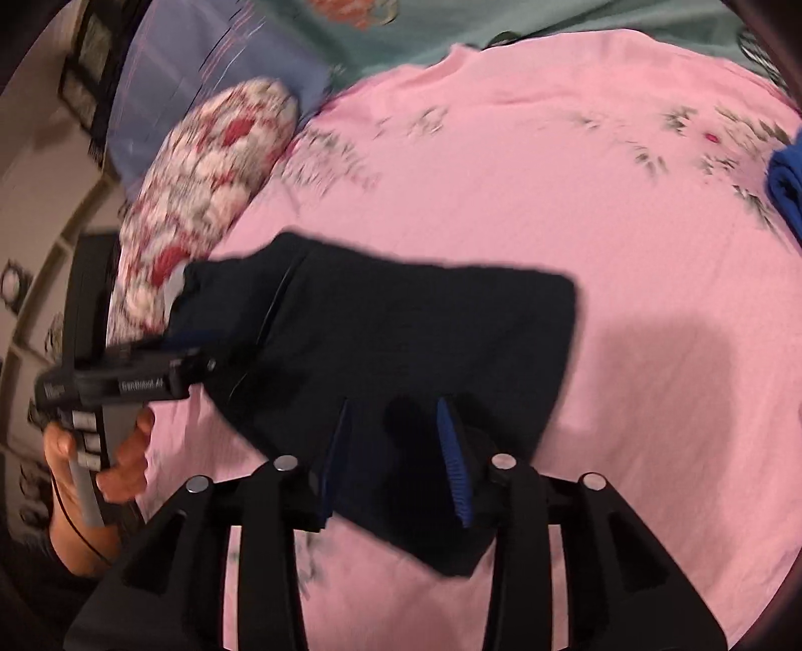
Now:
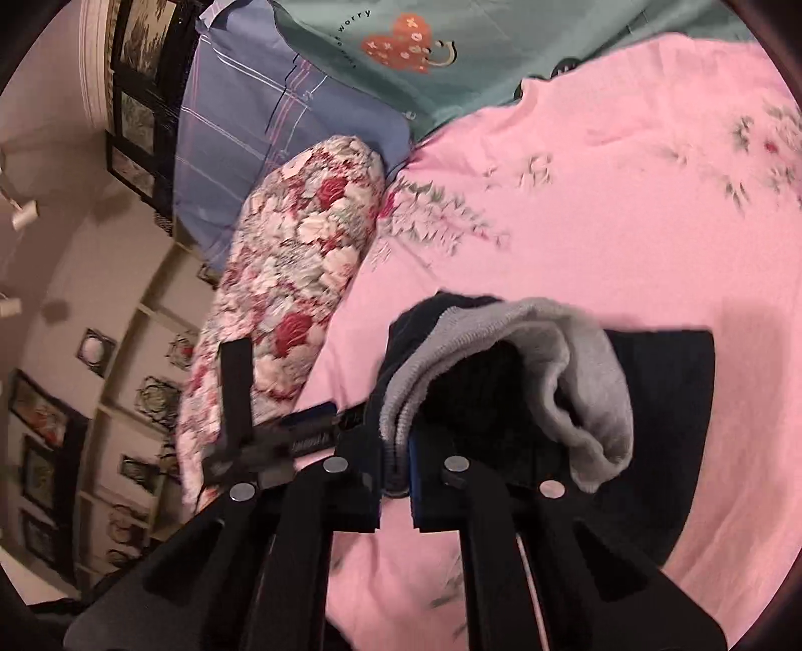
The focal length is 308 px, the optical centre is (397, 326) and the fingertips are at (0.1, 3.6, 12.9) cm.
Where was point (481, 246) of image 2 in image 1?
[349, 188]
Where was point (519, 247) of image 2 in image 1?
[383, 190]
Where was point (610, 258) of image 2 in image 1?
[474, 203]
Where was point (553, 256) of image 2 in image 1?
[412, 198]
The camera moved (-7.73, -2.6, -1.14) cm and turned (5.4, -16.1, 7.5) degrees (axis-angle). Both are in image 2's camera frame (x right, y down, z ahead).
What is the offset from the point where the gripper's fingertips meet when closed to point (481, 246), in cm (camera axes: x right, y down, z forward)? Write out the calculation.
Same point in image 1: (349, 188)
Lens distortion: too large to triangulate
Estimated depth ≈ 34.3 cm
Right of the camera ≈ 9.8 cm
Down from the camera ≈ -9.3 cm
From the fingertips = (right, down, depth) - fingertips = (9.8, -9.3, 34.3) - (0.1, 3.6, 12.9) = (9.7, -12.9, 21.4) cm
Between the fingers? no
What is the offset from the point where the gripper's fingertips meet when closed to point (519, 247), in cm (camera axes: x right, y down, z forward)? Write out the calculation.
Same point in image 1: (383, 190)
Lens distortion: too large to triangulate
Estimated depth ≈ 29.9 cm
Right of the camera ≈ 12.8 cm
Down from the camera ≈ -8.3 cm
From the fingertips = (right, down, depth) - fingertips = (12.8, -8.3, 29.9) - (0.1, 3.6, 12.9) = (12.7, -11.9, 17.0) cm
Between the fingers? no
